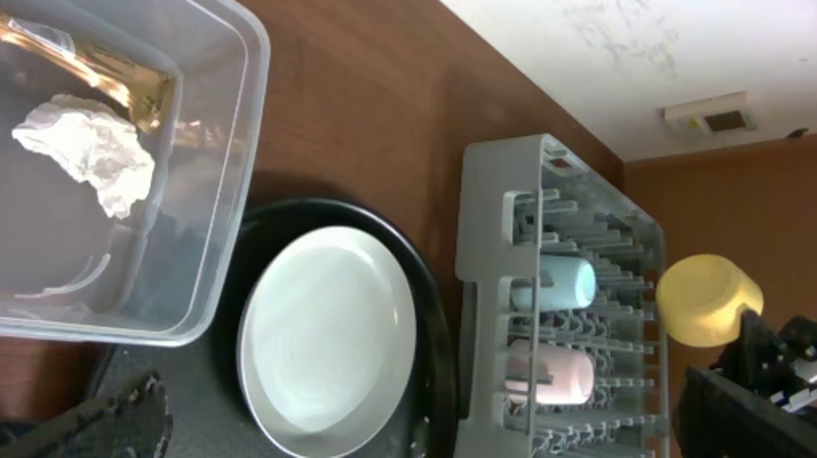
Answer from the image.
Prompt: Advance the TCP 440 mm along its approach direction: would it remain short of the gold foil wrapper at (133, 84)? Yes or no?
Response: no

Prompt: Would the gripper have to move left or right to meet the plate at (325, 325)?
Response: Hmm, left.

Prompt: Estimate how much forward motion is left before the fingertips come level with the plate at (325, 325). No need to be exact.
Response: 29 cm along the approach axis.

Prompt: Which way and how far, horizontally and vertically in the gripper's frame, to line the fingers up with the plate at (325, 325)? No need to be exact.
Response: Go 9 cm left and 21 cm down.

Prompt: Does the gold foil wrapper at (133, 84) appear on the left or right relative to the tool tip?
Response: Left, no doubt.

